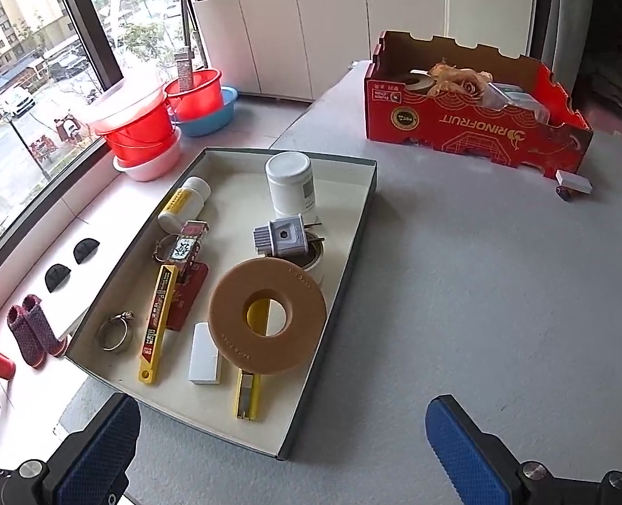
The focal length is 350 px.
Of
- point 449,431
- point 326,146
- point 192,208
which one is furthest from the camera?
point 326,146

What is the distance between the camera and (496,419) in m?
0.208

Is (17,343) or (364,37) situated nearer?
(17,343)

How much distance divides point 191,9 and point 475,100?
1578mm

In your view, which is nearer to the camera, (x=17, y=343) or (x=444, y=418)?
(x=444, y=418)

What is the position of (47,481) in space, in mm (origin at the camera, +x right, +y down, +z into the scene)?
(-62, 53, 50)

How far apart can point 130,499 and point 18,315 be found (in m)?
1.053

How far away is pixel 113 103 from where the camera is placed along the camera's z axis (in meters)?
1.041

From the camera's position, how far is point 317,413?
22.7cm

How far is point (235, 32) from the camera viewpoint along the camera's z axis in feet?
4.392

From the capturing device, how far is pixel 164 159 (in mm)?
1314

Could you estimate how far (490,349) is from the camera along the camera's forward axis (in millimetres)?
244

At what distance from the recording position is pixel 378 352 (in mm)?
253

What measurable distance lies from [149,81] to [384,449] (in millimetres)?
1381

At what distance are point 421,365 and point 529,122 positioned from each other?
307 mm

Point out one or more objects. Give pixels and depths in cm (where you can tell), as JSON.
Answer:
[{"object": "red cardboard fruit box", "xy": [474, 117], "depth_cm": 35.0}, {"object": "tan foam ring", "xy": [267, 315]}, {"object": "grey plug adapter", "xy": [281, 235], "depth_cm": 26.9}, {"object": "pill bottle", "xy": [184, 203], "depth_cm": 33.1}, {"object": "white block", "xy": [205, 354], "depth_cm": 24.9}, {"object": "long yellow cutter", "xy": [156, 323], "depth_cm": 25.8}]

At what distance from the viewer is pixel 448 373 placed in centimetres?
23.6

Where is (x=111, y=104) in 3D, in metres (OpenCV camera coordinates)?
(-0.714, -0.576, 1.038)
